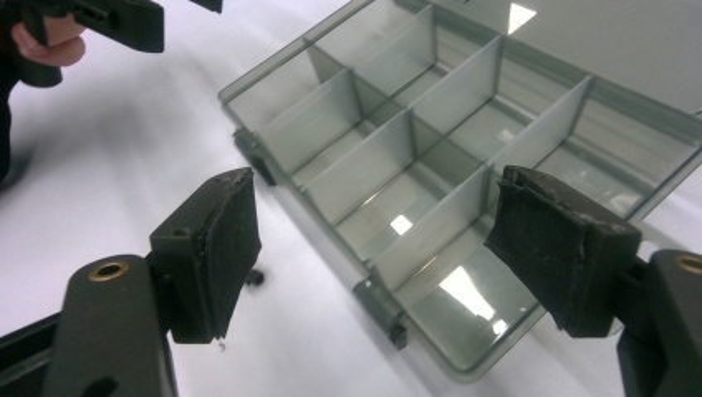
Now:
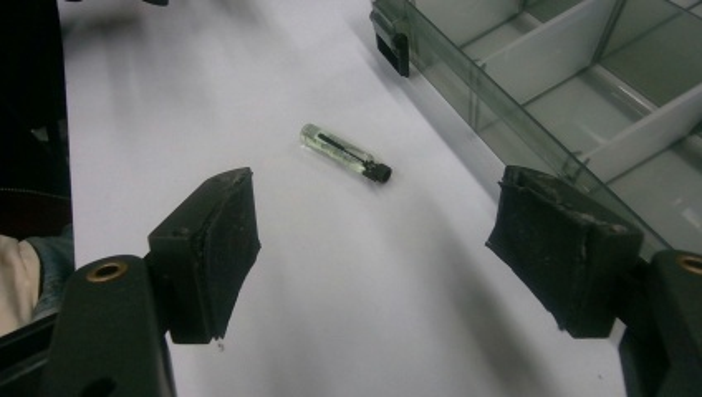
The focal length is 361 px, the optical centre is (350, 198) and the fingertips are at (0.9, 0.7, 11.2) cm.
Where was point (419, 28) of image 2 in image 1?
[268, 155]
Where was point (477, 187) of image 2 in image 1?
[334, 279]
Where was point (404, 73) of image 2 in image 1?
[272, 183]
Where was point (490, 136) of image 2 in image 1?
[347, 227]
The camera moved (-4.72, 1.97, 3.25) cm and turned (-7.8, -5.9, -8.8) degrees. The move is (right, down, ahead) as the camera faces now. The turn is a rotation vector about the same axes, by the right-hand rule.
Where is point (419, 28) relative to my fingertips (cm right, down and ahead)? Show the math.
In image 1: (268, 155)
Lens distortion: small
With the camera's turn undone = (268, 155) rotated by (7.8, 5.9, 8.8) degrees = (316, 96)
Parallax in x = 316 - 419 = -103 px
Pixels from centre = 316 - 350 = -34 px
Depth = (focal length * move right - pixels from centre * move ahead) / parallax = (361 * (-4.72) - (-34) * 3.25) / (-103) = (-1703.92 - (-110.5)) / (-103) = -1593.42 / (-103) = 15.5 cm
Right of the camera = (x - centre x) * depth / focal length = (419 - 350) * 15.5 / 361 = 3.0 cm
Down from the camera = (y - centre y) * depth / focal length = (28 - 198) * 15.5 / 361 = -7.3 cm
From the fingertips = (right, down, depth) - fingertips = (3.0, -7.3, 15.5) - (0.9, 0.7, 11.2) = (2.1, -8.0, 4.3) cm
Between the fingers? no
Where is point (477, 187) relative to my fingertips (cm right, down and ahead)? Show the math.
In image 1: (334, 279)
Lens distortion: small
With the camera's turn undone = (334, 279) rotated by (7.8, 5.9, 8.8) degrees = (363, 228)
Parallax in x = 363 - 477 = -114 px
Pixels from centre = 363 - 350 = 13 px
Depth = (focal length * move right - pixels from centre * move ahead) / parallax = (361 * (-4.72) - 13 * 3.25) / (-114) = (-1703.92 - 42.25) / (-114) = -1746.17 / (-114) = 15.3 cm
Right of the camera = (x - centre x) * depth / focal length = (477 - 350) * 15.3 / 361 = 5.4 cm
Down from the camera = (y - centre y) * depth / focal length = (187 - 198) * 15.3 / 361 = -0.5 cm
From the fingertips = (right, down, depth) - fingertips = (5.4, -0.5, 15.3) - (0.9, 0.7, 11.2) = (4.5, -1.2, 4.1) cm
Between the fingers? no
